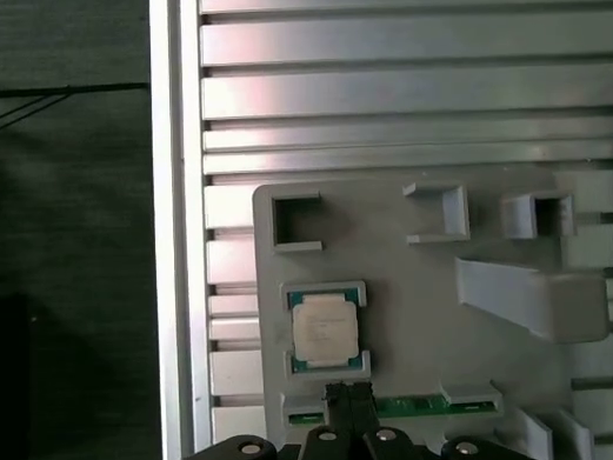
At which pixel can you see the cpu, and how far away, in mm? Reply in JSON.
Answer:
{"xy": [326, 326], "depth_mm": 315}

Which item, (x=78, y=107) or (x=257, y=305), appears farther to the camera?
(x=78, y=107)

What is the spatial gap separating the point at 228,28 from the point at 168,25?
0.044m

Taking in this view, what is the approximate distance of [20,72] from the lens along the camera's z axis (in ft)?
4.011

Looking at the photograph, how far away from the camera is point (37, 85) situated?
1.221 m

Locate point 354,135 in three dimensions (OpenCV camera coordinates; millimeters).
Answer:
(35, -69, 339)

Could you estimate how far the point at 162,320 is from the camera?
0.340 metres

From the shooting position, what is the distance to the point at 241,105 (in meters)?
0.341

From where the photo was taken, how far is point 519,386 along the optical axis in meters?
0.327

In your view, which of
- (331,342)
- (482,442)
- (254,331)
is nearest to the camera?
(482,442)

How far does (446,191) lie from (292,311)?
0.131 metres

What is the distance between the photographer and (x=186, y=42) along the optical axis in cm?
34.2

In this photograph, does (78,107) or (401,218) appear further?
(78,107)

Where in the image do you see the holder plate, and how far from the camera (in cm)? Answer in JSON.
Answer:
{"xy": [415, 285], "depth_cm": 32.9}

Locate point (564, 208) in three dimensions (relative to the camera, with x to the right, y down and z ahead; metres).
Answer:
(0.165, -0.014, 0.293)

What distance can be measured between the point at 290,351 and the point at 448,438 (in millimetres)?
127

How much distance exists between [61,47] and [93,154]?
0.302 m

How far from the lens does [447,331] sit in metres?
0.329

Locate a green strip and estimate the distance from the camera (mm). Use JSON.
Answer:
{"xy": [438, 406], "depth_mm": 312}

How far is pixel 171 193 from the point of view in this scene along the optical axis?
1.115ft
